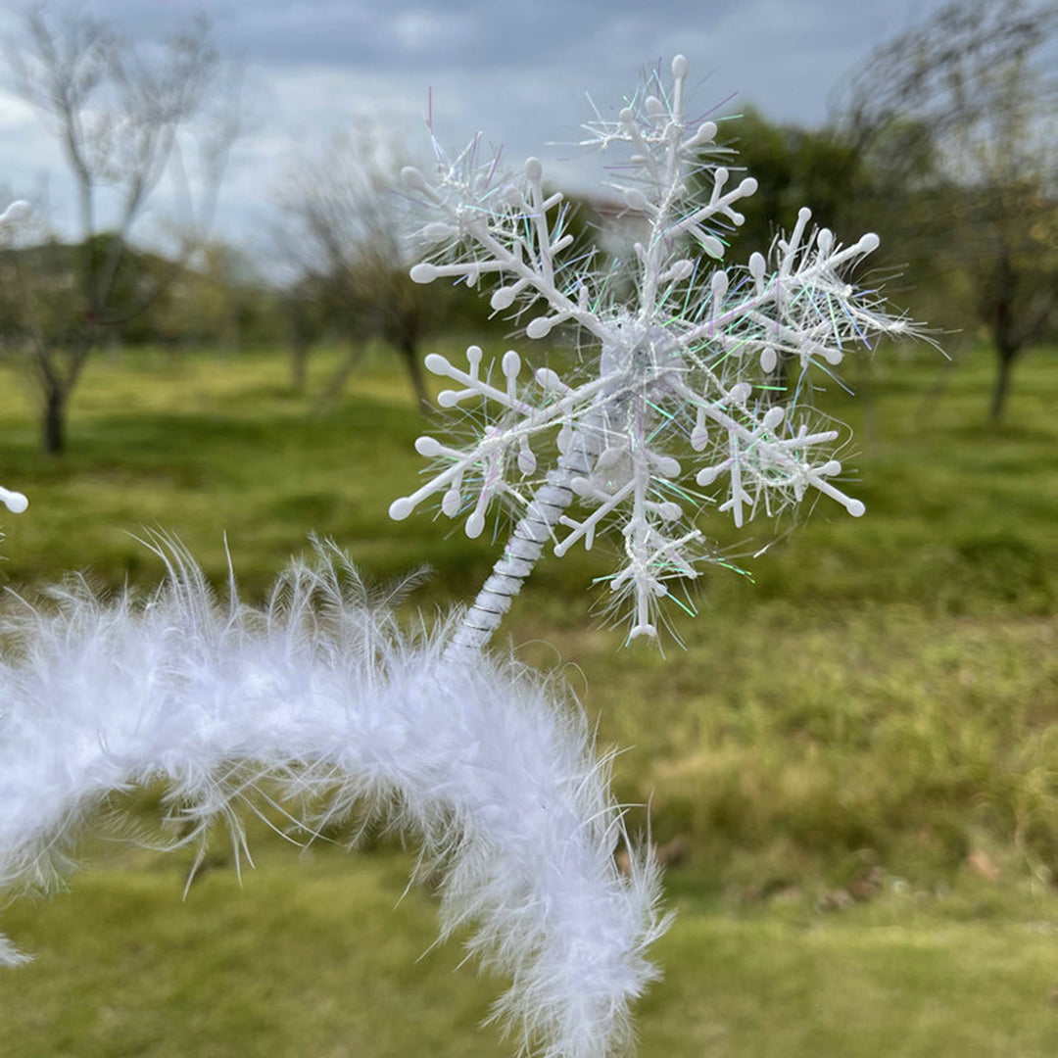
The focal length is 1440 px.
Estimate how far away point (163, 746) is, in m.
0.256
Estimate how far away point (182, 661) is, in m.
0.268
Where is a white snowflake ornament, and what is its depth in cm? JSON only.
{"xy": [644, 360], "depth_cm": 26.8}
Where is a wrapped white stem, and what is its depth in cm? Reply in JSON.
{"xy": [524, 547], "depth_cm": 27.2}
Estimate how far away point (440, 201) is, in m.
0.250
